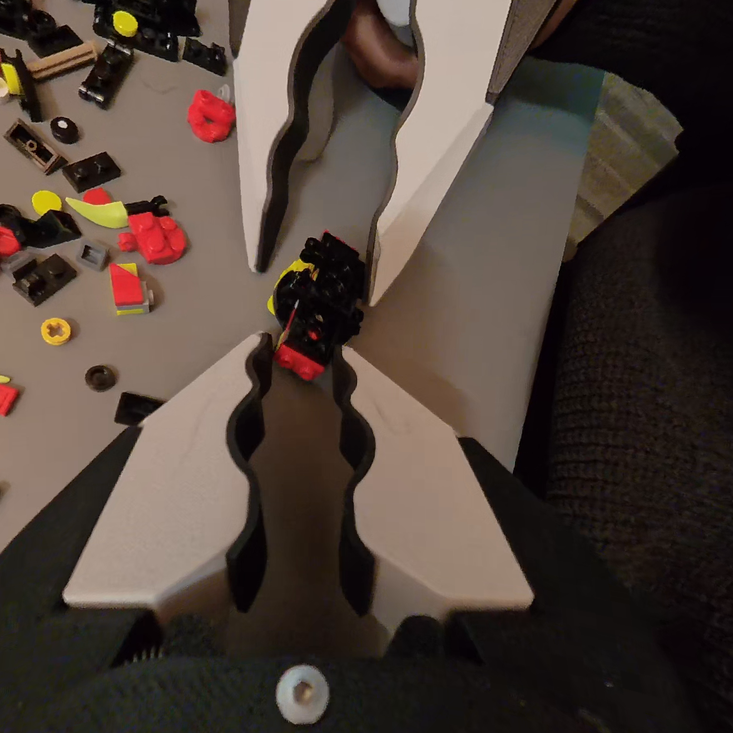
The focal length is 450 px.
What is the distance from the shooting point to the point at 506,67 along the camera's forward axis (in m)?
0.13

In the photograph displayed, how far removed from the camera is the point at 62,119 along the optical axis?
139mm

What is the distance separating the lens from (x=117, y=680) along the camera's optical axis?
46mm

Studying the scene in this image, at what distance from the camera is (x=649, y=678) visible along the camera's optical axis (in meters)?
0.06

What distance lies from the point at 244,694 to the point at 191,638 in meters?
0.01

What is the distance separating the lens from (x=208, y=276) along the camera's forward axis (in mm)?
154

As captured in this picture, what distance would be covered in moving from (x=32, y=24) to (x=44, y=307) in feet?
0.33

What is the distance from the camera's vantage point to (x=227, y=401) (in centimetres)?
10.0

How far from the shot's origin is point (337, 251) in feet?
0.52

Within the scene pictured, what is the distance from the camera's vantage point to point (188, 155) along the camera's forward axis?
0.16 m

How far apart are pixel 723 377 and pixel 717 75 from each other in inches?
6.72

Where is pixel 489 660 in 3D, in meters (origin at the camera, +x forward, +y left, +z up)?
(0.058, -0.015, -0.038)

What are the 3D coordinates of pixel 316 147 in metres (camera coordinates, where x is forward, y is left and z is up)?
(0.187, 0.023, 0.089)

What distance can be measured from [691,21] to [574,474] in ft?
0.70

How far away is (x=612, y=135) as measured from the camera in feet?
5.68

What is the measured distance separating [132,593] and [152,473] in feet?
0.08

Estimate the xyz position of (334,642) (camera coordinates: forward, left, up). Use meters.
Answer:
(0.142, 0.012, -0.091)
